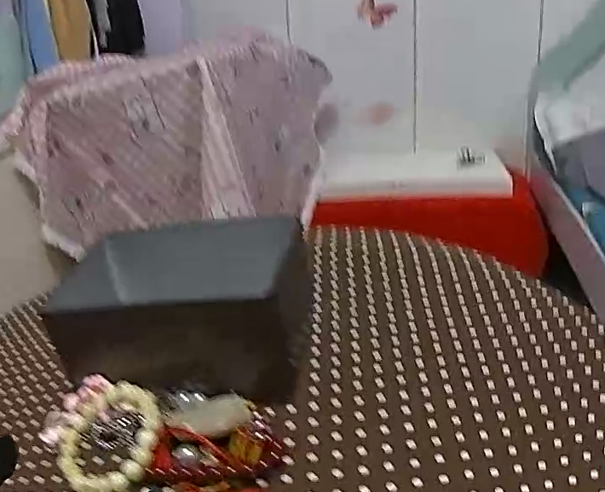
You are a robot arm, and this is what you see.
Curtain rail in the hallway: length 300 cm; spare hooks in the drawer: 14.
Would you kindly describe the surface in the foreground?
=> It is a rounded table surface with a brown covering patterned with small pale marks.
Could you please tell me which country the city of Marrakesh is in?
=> Marrakesh is in Morocco.
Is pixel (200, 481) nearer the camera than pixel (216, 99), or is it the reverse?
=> Pixel (200, 481)
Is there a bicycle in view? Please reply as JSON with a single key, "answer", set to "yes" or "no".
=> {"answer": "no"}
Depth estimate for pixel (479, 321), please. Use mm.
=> 315 mm
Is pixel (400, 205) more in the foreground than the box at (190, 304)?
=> No
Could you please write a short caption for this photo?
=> A dark box and a small pile of beaded jewellery sit on a patterned round table in a room.
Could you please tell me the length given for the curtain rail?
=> 300 cm
